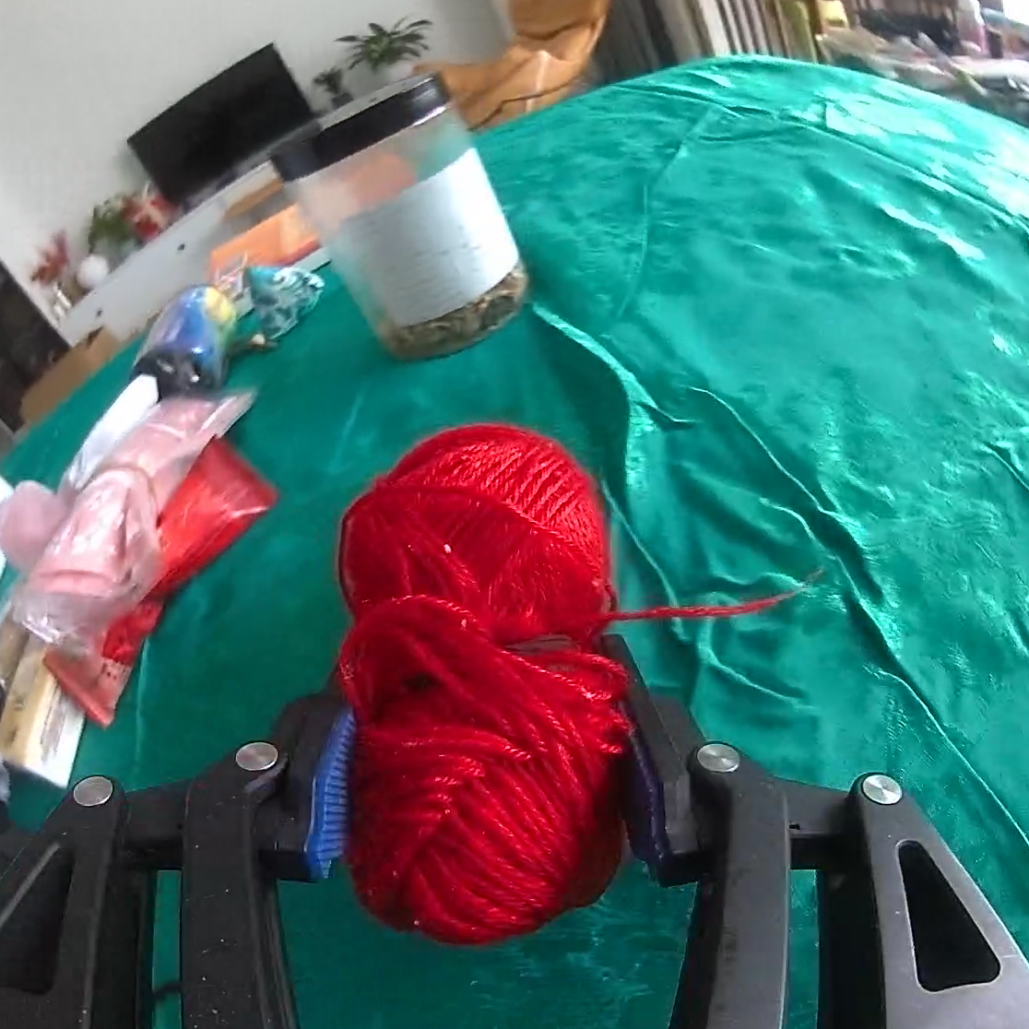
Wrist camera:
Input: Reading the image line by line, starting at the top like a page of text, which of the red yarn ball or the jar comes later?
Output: the red yarn ball
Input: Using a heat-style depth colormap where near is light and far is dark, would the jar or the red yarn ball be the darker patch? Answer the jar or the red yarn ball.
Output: the jar
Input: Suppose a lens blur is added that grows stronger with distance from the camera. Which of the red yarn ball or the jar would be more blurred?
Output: the jar
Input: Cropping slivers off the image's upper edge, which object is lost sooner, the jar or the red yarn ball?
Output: the jar
